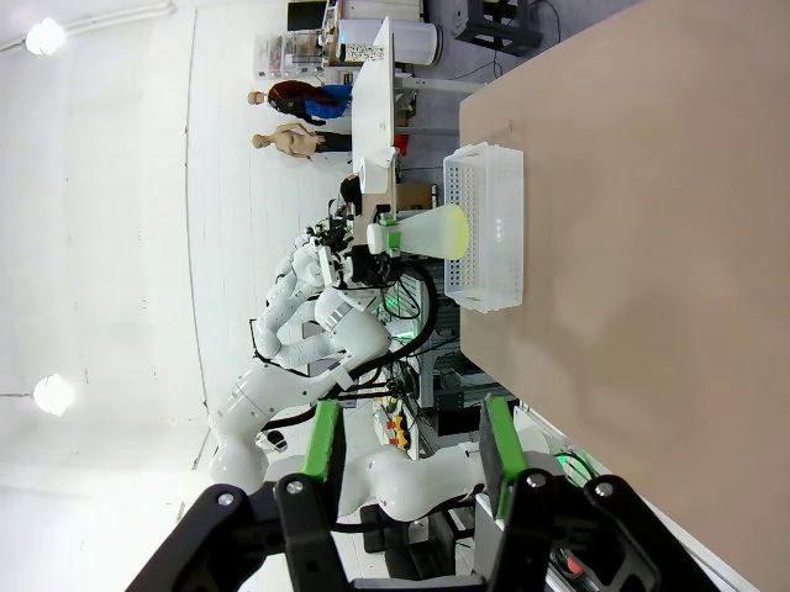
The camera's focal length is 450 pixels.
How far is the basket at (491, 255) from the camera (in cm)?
74.7
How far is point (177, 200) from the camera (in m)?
3.957
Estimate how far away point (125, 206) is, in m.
3.792
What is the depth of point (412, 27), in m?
3.075
